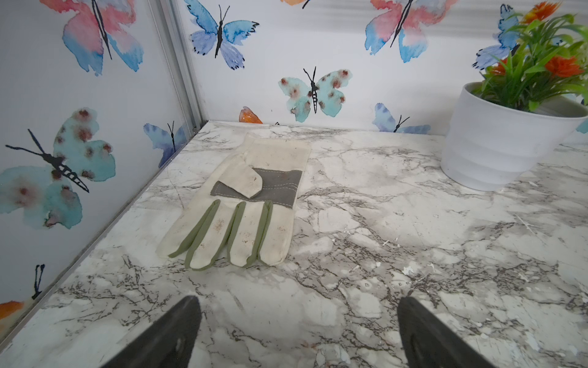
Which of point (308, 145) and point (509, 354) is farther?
point (308, 145)

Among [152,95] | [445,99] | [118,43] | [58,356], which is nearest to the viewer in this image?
[58,356]

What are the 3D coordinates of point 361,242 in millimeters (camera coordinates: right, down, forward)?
(73, 58, 234)

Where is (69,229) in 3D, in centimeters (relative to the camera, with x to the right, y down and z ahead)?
(-28.9, 4.9, 26.2)

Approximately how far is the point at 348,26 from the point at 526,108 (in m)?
0.286

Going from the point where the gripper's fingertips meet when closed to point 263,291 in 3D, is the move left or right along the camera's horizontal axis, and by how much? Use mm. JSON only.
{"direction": "left", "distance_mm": 31}

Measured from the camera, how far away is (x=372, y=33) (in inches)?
14.72

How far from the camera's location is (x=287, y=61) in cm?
41.3

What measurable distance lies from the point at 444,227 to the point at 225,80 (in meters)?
0.465

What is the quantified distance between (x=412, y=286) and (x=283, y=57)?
0.416 meters

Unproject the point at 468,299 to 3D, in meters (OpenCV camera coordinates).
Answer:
(0.159, 0.096, 0.190)

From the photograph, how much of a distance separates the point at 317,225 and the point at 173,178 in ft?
0.734

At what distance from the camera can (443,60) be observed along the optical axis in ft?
1.274

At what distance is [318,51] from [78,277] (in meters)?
0.461

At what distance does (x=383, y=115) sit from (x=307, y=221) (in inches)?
13.06

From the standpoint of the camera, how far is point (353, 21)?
1.201ft

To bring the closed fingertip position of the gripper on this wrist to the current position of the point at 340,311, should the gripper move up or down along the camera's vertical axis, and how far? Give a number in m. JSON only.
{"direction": "down", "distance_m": 0.052}

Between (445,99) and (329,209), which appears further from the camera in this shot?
(445,99)

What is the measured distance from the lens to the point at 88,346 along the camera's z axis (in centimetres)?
16.2

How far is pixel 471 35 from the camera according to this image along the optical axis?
363 millimetres

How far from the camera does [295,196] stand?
284 millimetres

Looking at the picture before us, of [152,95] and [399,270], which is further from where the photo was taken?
[152,95]

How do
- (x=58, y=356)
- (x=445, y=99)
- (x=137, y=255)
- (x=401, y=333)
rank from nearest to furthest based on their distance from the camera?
(x=401, y=333) < (x=58, y=356) < (x=137, y=255) < (x=445, y=99)

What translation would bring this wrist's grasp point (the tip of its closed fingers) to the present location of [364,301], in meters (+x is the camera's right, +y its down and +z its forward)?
(0.062, 0.047, 0.094)

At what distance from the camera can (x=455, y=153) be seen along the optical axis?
0.299 meters

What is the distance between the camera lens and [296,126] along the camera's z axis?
446 millimetres

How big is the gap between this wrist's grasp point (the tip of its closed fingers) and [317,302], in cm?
10.5
